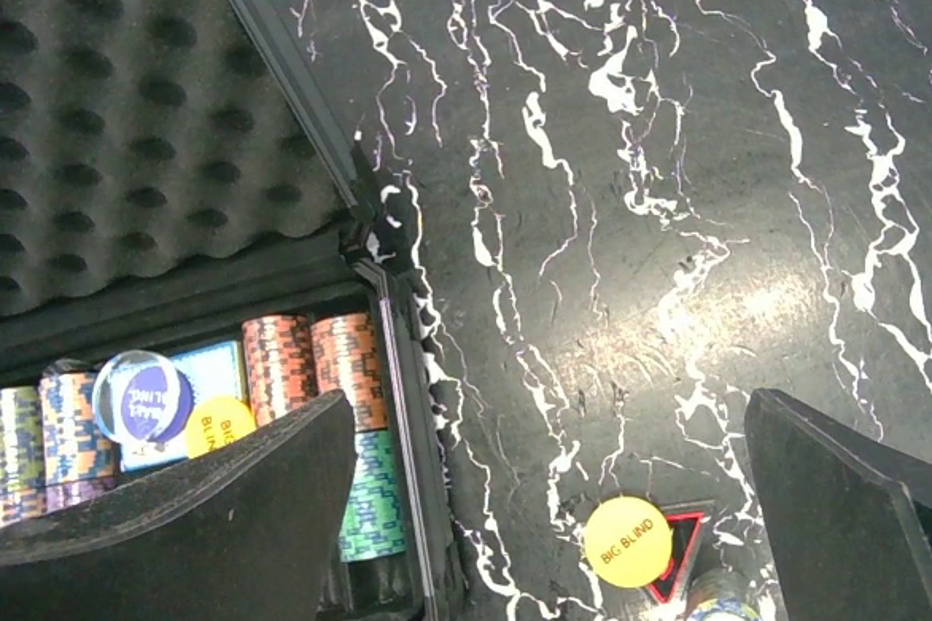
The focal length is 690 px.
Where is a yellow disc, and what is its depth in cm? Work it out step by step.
Pixel: (627, 534)
Edge pixels: (628, 497), (628, 586)
Size in the image = 586 - 497 = 89 px
Actual size ~ 4.7 cm
Distance = focal length * actual size / size in the image = 690 * 4.7 / 89 = 36.4 cm
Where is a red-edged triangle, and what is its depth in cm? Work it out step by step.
Pixel: (687, 521)
Edge pixels: (665, 602), (687, 509)
Size in the image = sqrt((687 - 665)**2 + (602 - 509)**2) = 96 px
Actual size ~ 5.2 cm
Distance = focal length * actual size / size in the image = 690 * 5.2 / 96 = 37.4 cm
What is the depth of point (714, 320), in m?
0.398
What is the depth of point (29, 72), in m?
0.340
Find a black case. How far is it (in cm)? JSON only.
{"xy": [102, 231], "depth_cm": 40.2}
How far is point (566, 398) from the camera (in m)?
0.410
